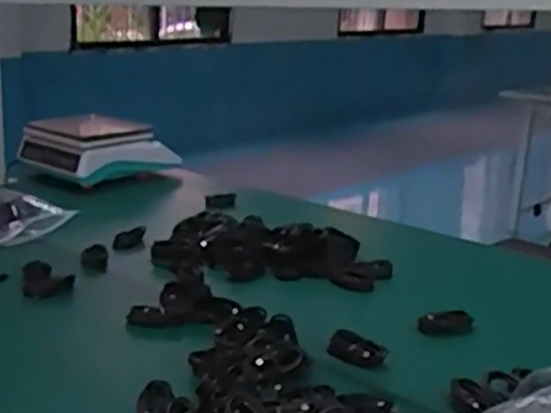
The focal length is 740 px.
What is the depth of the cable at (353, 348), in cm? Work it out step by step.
Edge pixels: (330, 338), (383, 363)
Real size: about 7.3 cm
Size in the image = sqrt((383 - 330)^2 + (363 - 338)^2) = 59 px
Distance = focal length * real size / size in the image = 740 * 7.3 / 59 = 91.6 cm
